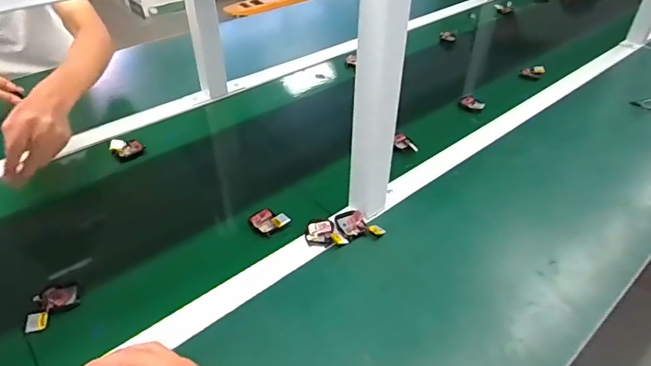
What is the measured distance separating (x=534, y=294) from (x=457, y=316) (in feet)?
0.353

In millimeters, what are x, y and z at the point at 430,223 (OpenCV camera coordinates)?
(148, 56, 637)

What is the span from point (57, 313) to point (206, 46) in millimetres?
493

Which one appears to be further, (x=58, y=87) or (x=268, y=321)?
(x=58, y=87)

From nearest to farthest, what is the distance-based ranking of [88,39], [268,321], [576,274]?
[268,321], [576,274], [88,39]

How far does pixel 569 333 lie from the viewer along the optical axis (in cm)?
51.5

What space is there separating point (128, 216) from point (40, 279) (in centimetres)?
16.0

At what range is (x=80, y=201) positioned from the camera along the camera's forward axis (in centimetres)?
76.6

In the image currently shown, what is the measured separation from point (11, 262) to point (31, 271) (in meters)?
0.034

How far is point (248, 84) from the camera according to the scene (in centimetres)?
92.5

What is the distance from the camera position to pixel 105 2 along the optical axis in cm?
249.5

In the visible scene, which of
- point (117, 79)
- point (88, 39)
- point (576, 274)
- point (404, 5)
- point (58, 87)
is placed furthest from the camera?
point (117, 79)

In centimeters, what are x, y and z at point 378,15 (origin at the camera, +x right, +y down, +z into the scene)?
(5.5, -17.5, 47.1)

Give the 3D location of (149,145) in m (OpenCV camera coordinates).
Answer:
(-0.299, -0.064, 0.790)

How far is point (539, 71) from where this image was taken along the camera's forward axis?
943 millimetres

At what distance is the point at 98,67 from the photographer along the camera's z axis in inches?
32.60

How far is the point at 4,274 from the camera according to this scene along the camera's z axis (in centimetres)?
72.9

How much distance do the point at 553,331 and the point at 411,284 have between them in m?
0.168

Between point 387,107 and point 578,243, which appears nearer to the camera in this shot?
point 387,107

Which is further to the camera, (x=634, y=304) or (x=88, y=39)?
(x=634, y=304)

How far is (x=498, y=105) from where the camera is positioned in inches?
33.68

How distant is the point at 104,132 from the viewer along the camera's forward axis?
0.760 metres

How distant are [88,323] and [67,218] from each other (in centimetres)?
27.4
